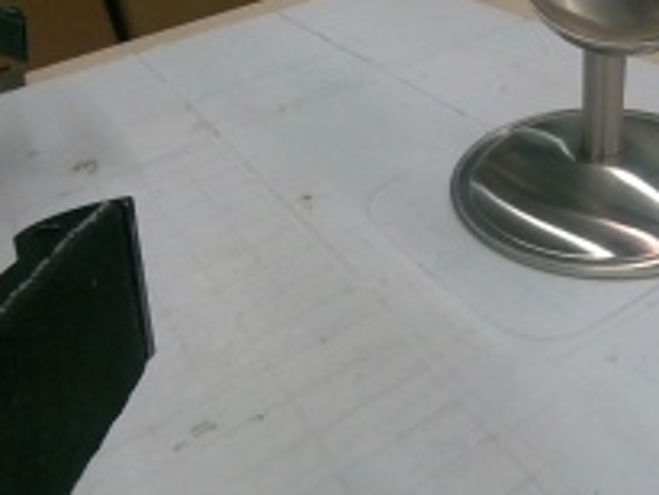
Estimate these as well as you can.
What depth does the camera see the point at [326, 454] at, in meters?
It's 0.239 m away.

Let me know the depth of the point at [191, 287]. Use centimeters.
It's roughly 32.6 cm from the lens.

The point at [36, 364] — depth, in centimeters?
About 7.0 cm.

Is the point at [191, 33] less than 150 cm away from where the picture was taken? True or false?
True

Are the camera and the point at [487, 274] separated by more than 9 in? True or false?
True

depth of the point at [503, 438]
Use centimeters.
The point at [503, 438] sits about 22.9 cm away.

